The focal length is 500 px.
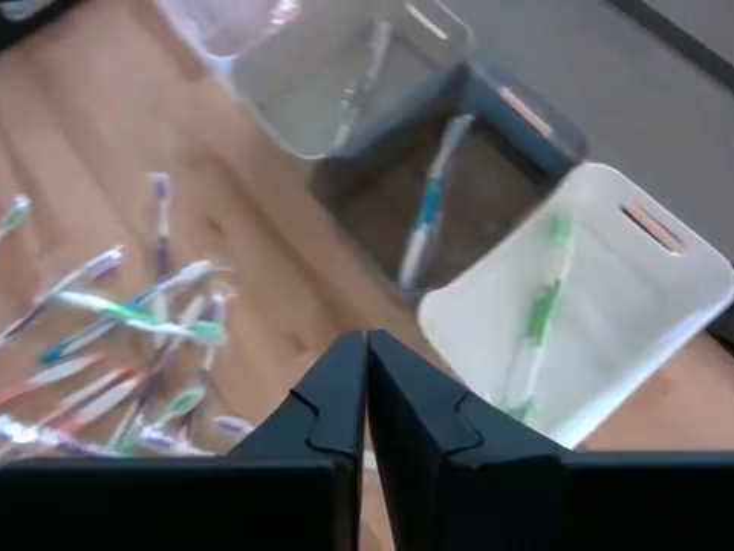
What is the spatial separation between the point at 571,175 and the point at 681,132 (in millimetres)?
1270

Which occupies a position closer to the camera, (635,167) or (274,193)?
(274,193)

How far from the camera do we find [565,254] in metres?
0.442

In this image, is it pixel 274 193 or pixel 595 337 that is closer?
pixel 595 337

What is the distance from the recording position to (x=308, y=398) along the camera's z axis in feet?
0.236

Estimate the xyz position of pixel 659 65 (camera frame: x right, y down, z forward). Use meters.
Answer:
(0.843, -0.609, 1.490)

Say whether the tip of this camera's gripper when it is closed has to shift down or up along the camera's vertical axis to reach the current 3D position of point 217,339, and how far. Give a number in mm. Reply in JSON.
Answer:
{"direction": "down", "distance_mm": 39}

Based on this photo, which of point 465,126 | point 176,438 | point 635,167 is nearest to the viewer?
point 176,438

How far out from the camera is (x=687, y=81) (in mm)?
1465

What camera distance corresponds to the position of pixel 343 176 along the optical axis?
1.462ft

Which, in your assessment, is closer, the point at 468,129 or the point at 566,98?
the point at 468,129

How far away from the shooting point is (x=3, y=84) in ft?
1.800

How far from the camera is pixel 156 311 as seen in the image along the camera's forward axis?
1.438ft

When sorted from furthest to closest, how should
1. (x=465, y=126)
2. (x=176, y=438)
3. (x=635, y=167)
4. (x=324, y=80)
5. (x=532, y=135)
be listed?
(x=635, y=167)
(x=324, y=80)
(x=465, y=126)
(x=532, y=135)
(x=176, y=438)

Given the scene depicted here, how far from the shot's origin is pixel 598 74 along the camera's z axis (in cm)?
149.1

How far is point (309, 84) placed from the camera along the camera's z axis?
0.521 meters

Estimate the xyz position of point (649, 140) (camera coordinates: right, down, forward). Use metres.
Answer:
(0.768, -0.371, 1.412)

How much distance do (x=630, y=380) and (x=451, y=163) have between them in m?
0.241

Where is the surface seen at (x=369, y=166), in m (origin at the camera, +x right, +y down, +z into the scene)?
(0.001, -0.102, 0.466)

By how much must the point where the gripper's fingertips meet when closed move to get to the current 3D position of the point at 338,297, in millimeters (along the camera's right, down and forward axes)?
(-28, 3, 341)

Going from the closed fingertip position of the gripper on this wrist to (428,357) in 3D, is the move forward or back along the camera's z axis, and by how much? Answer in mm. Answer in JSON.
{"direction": "forward", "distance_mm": 321}

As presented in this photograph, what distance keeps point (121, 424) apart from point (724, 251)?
1.422m

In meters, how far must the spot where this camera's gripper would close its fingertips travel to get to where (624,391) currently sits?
0.296

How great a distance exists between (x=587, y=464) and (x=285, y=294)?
0.427 meters

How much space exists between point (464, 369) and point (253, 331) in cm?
18.7

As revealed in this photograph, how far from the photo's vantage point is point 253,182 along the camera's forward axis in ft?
1.614

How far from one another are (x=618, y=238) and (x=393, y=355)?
39.9 centimetres
